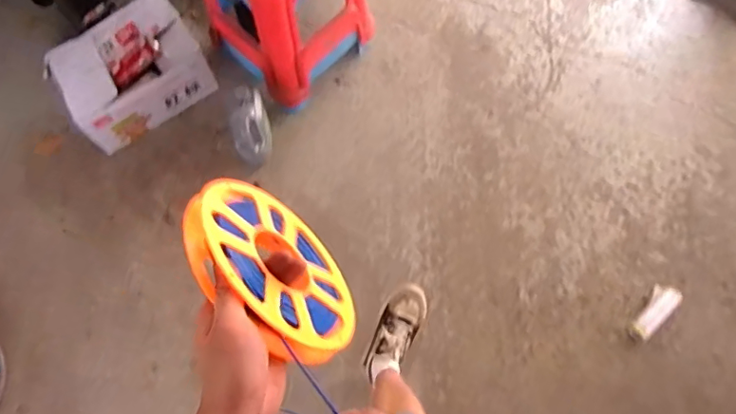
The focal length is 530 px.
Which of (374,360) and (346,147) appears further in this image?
(346,147)

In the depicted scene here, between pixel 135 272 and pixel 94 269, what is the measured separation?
0.403 ft

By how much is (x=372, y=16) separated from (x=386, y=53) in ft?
0.42

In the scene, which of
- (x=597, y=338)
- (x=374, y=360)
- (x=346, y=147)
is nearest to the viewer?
(x=374, y=360)

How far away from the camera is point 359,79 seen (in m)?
1.73

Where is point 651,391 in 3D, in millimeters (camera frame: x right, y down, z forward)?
(759, 498, 1514)

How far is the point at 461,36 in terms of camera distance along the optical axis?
5.866 feet

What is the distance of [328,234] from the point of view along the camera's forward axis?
5.229ft

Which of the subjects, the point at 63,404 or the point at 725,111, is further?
the point at 725,111

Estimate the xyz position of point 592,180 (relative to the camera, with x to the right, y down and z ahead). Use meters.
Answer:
(0.679, -0.082, 1.685)

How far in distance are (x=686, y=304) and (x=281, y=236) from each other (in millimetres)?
1450

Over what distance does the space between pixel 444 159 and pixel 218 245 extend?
132.6 cm

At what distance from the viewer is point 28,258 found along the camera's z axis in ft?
4.93

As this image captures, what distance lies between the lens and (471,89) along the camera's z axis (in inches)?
68.50

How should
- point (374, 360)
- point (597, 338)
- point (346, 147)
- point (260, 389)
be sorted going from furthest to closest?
point (346, 147)
point (597, 338)
point (374, 360)
point (260, 389)

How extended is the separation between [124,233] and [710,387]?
67.68 inches

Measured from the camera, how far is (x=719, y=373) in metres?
1.54

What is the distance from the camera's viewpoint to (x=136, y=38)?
150.3 cm

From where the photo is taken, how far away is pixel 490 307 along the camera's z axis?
153.2 centimetres

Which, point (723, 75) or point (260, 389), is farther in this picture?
point (723, 75)

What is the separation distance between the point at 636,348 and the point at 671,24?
110.8 centimetres

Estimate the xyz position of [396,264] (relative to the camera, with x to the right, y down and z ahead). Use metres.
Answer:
(0.078, 0.166, 1.559)

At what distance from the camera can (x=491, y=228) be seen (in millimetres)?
1606
